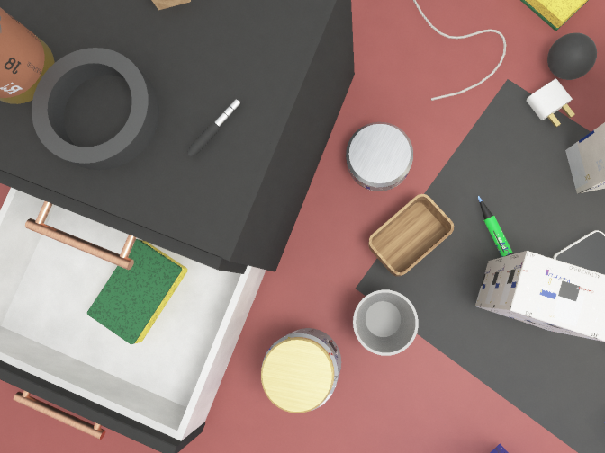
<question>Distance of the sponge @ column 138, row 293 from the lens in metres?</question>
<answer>Estimated at 0.640 m.</answer>
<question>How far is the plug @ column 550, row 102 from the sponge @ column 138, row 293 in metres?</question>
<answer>~0.573 m</answer>
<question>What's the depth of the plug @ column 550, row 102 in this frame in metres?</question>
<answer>Around 0.623 m.</answer>
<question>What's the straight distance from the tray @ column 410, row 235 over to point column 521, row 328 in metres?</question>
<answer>About 0.179 m, straight-line.</answer>
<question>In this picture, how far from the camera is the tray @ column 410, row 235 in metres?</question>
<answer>About 0.641 m from the camera.</answer>
